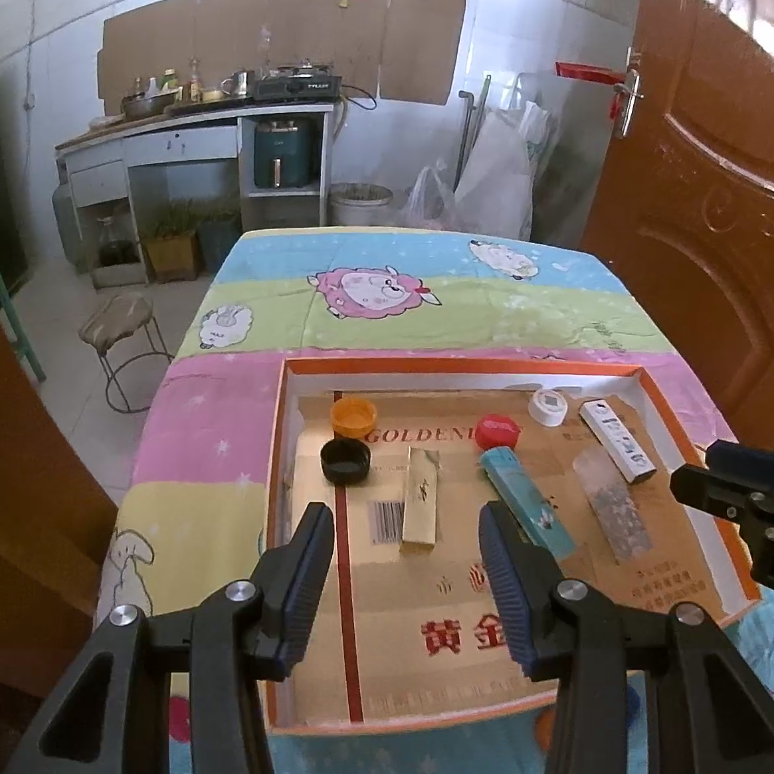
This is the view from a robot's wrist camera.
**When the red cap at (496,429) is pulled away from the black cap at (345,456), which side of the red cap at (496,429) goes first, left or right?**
right

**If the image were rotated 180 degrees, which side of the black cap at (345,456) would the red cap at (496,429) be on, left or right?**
left

